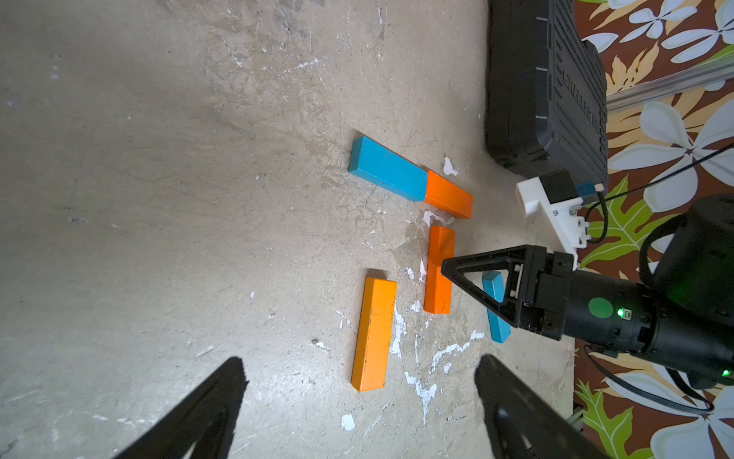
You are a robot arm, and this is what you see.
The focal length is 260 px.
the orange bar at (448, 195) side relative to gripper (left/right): Right.
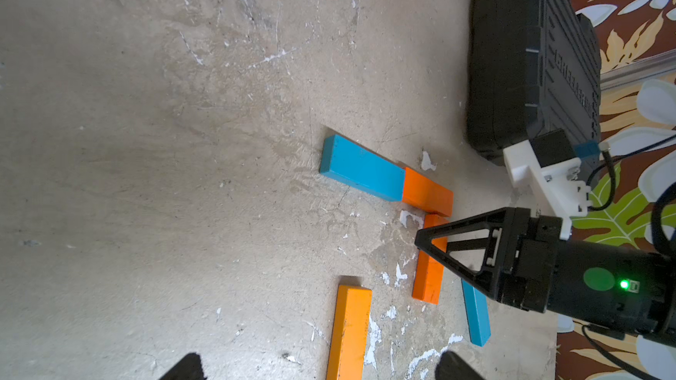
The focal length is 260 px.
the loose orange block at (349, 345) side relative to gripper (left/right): Right.
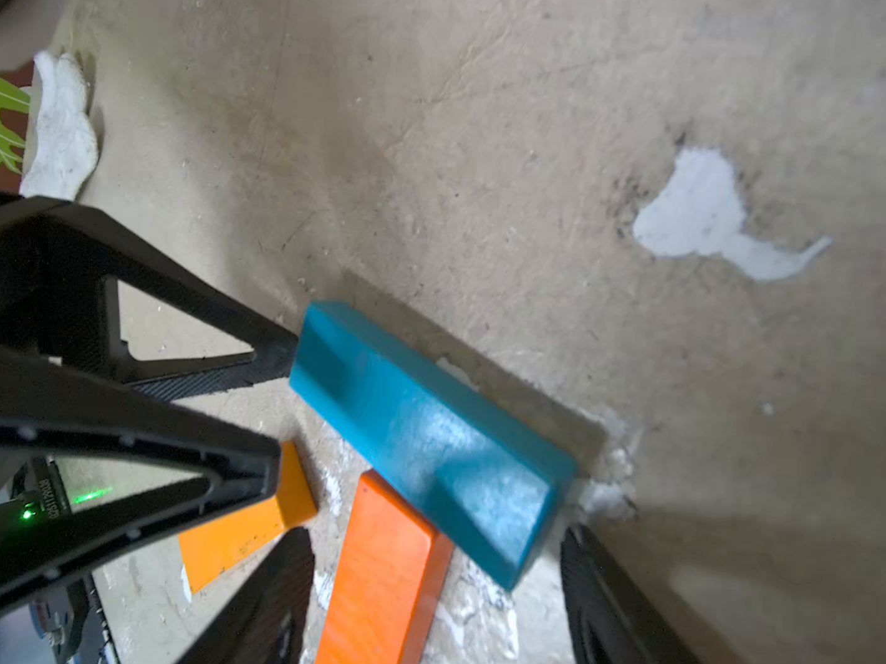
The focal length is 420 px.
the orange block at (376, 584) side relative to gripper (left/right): Left.
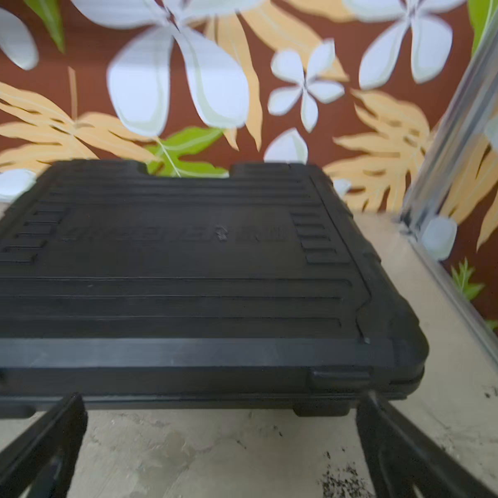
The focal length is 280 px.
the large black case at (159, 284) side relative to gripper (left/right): Left.
